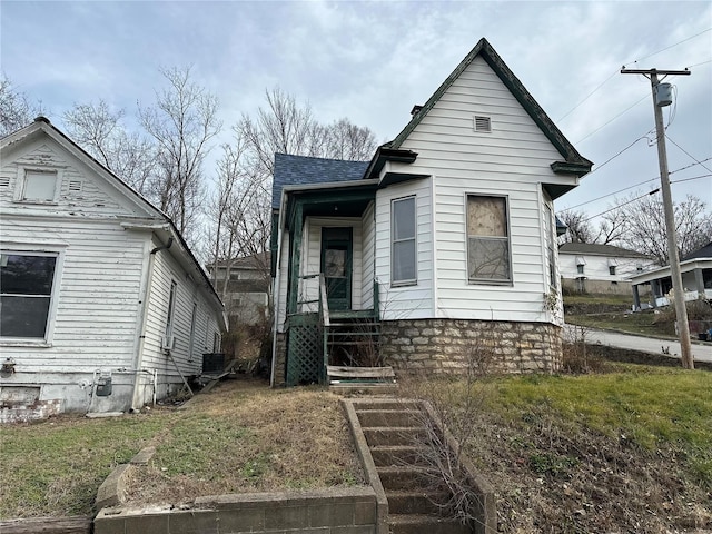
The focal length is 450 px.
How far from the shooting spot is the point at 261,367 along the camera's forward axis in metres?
15.4

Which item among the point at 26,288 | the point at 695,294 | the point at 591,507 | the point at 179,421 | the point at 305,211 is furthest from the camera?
the point at 695,294

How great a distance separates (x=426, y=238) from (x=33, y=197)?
26.3 ft

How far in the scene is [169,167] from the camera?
2677cm

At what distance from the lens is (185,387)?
13203 millimetres

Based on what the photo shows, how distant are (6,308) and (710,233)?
2308 inches

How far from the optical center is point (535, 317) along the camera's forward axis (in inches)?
357

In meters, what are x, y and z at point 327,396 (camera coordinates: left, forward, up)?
(0.43, 6.76, -1.96)

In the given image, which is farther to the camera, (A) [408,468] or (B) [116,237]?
(B) [116,237]

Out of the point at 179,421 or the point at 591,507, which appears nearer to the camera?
the point at 591,507

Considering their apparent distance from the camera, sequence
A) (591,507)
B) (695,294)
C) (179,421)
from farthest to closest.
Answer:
1. (695,294)
2. (179,421)
3. (591,507)

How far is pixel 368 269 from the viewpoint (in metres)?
10.4

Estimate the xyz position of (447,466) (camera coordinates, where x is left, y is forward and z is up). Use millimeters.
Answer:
(-907, 4406, -1973)

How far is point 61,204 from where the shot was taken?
9008 millimetres

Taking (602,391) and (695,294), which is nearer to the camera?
(602,391)

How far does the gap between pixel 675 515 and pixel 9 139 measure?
474 inches

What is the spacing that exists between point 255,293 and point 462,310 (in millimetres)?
29974

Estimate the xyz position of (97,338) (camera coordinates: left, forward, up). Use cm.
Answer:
(497, 857, -138)

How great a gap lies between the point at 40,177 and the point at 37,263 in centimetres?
182

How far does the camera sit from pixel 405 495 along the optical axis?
437 cm

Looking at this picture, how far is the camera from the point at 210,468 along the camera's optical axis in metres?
4.48

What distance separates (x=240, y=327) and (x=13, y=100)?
1585 cm

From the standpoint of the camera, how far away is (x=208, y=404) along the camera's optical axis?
8383 millimetres
